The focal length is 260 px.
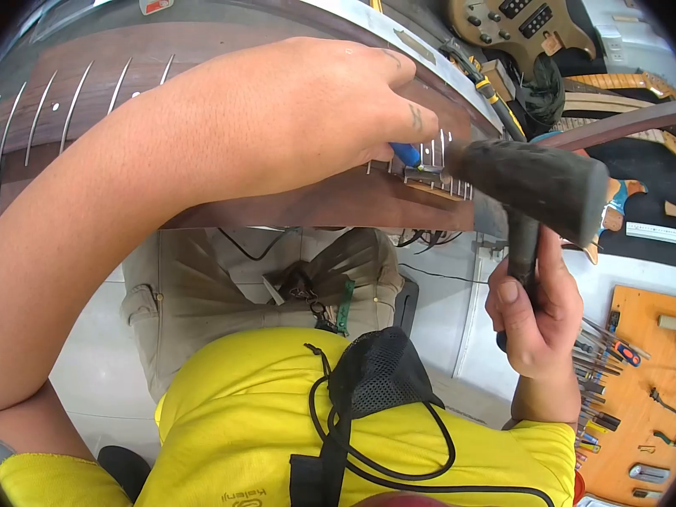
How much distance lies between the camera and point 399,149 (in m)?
0.168

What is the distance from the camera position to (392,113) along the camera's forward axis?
10.6cm

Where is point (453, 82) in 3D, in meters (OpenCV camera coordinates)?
(0.157, -0.235, 0.272)

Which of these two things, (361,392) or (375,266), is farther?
(375,266)

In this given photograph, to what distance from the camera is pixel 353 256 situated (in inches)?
22.45

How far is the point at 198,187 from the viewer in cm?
9.2

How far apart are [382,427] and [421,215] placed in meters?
0.218

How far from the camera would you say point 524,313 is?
5.67 inches

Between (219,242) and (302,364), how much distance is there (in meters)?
0.714

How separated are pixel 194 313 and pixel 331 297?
0.842 feet

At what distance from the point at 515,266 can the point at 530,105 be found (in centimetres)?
55.9

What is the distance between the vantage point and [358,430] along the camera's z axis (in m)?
0.203

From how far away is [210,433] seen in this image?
0.165m

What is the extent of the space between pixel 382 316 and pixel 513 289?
390mm

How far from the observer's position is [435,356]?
924mm

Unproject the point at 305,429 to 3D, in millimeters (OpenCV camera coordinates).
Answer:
(-30, 159, 196)

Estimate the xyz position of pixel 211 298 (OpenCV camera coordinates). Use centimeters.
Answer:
(-19.0, 6.6, 35.2)

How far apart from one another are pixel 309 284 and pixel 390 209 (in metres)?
0.325

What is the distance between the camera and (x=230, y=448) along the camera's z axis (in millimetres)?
147
